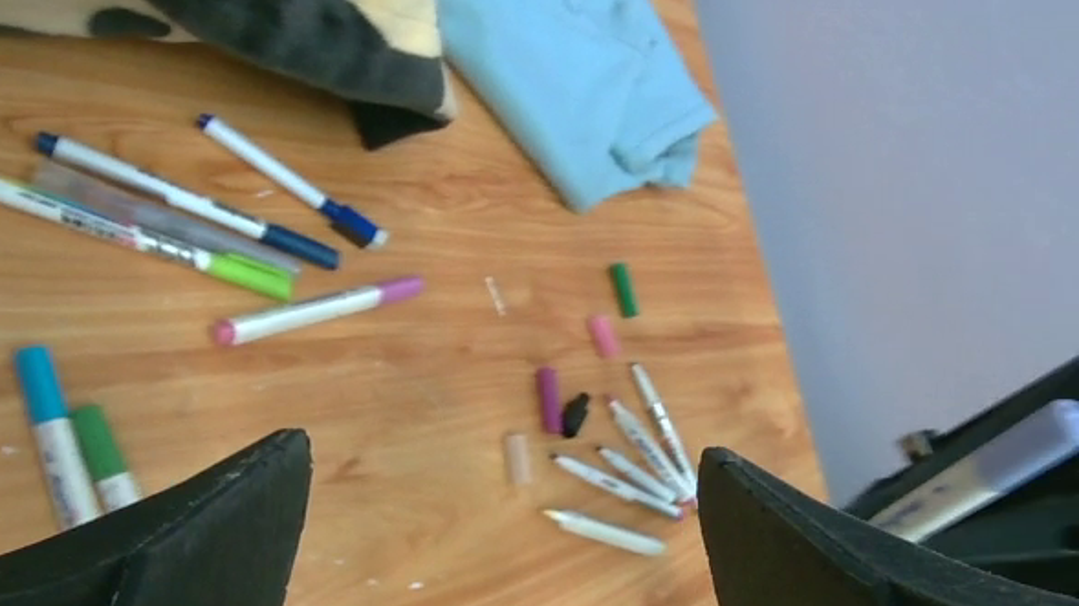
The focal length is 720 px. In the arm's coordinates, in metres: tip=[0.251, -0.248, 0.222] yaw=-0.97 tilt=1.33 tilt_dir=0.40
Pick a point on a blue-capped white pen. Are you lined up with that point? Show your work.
Blue-capped white pen: at (343, 216)
Spot straight below the gripper: (181, 550)
Gap right in the picture ≈ 0.047 m
Gap up in the picture ≈ 0.180 m
Picture right, in the arm's axes = (cos(yaw), sin(yaw)) = (cos(-0.97), sin(-0.97)) = (0.565, -0.825)
Picture up, in the arm's axes = (-sin(yaw), cos(yaw)) = (0.825, 0.565)
Move = gap right × picture right + gap up × picture up = 0.047 × (0.565, -0.825) + 0.180 × (0.825, 0.565) = (0.175, 0.063) m
Goal = tip + move = (0.251, -0.248) + (0.175, 0.063) = (0.426, -0.185) m
Distance to move = √(0.175² + 0.063²) = 0.186 m
Lined up (within 0.02 m)? 0.186 ≥ 0.02, so no
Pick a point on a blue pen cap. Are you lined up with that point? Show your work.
Blue pen cap: at (35, 363)
Spot straight below the gripper: (181, 550)
Gap right in the picture ≈ -0.071 m
Gap up in the picture ≈ 0.063 m
Picture right, in the arm's axes = (cos(yaw), sin(yaw)) = (cos(-0.97), sin(-0.97)) = (0.565, -0.825)
Picture up, in the arm's axes = (-sin(yaw), cos(yaw)) = (0.825, 0.565)
Move = gap right × picture right + gap up × picture up = -0.071 × (0.565, -0.825) + 0.063 × (0.825, 0.565) = (0.012, 0.094) m
Goal = tip + move = (0.251, -0.248) + (0.012, 0.094) = (0.263, -0.154) m
Distance to move = √(0.012² + 0.094²) = 0.095 m
Lined up (within 0.02 m)? 0.095 ≥ 0.02, so no
